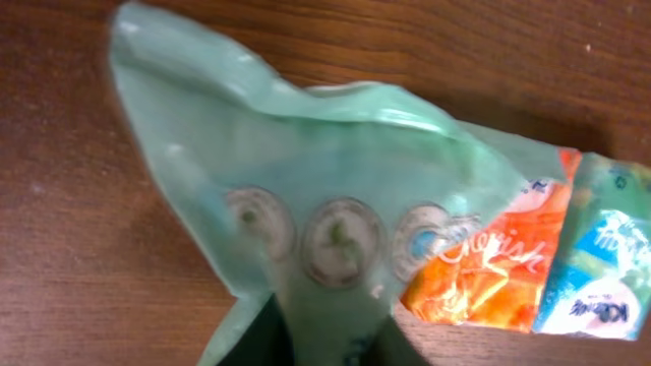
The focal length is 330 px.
Please compute the straight-line distance between the point at (48, 137) and the point at (614, 350). (Unit: centimeters) Format: JSON
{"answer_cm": 28.9}
Please compute the straight-line distance between the point at (450, 46) and the point at (440, 138). (Unit: centimeters) Format: JSON
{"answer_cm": 4.3}
Please compute the straight-line distance between the point at (291, 99) and the point at (631, 249). (Unit: centimeters) Format: JSON
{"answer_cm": 14.7}
What's the z-distance of the point at (497, 145) from the camera (centimeters)? Format: JSON
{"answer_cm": 12.0}
Along the viewing direction, how far away is the point at (450, 46) (centimeters)? Format: JSON
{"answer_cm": 13.4}
Which of the two, the point at (48, 137) or the point at (614, 350), is further from the camera? Format: JSON
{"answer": "point at (614, 350)"}
Work out how far the point at (631, 249) is from the camera's viewpoint. (Unit: centimeters) Format: JSON
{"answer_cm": 13.1}
Is the point at (440, 138) nearer than 5.1cm to the camera or not? Format: JSON
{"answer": false}
